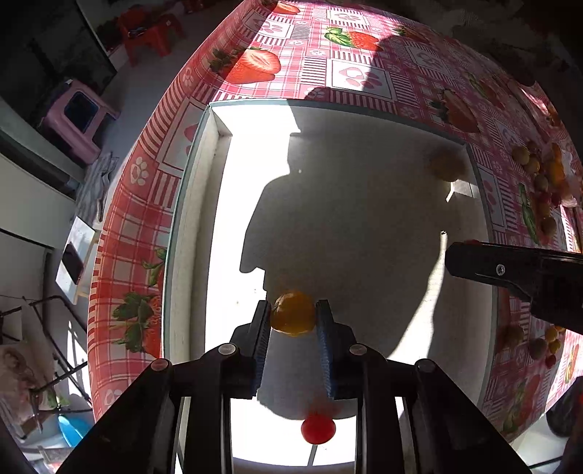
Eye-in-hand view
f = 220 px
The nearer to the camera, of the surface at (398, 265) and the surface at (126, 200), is the surface at (126, 200).
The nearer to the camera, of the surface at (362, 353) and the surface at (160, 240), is the surface at (362, 353).
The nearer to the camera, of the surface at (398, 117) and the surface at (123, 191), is the surface at (123, 191).
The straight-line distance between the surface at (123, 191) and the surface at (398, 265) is 0.182 meters.
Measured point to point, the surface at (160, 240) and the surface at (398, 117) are 0.193 meters apart.
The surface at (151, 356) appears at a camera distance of 0.119 meters.
